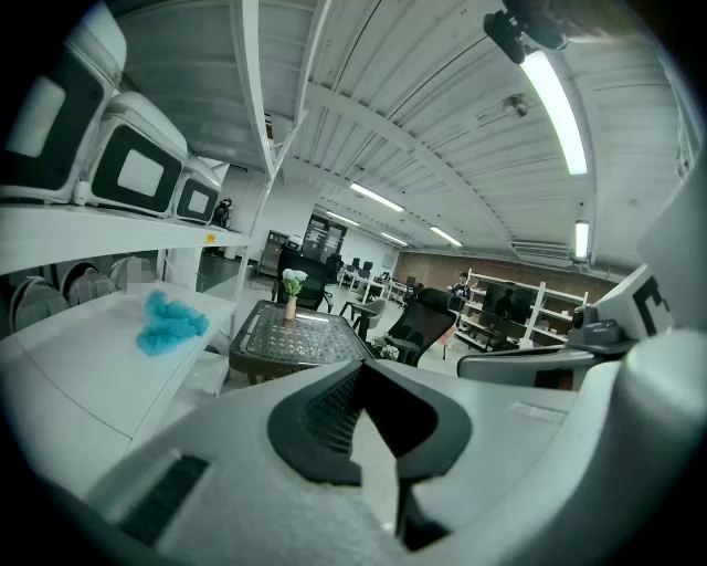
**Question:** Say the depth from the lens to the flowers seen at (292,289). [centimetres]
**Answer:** 90.0 cm

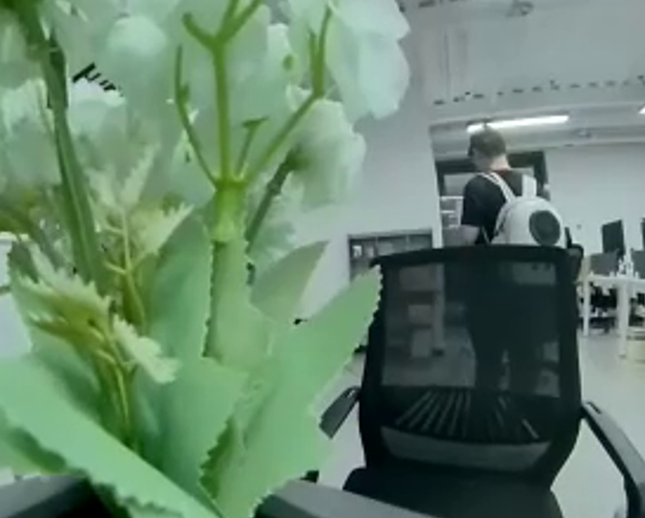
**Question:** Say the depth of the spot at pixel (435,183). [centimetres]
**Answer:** 406.3 cm

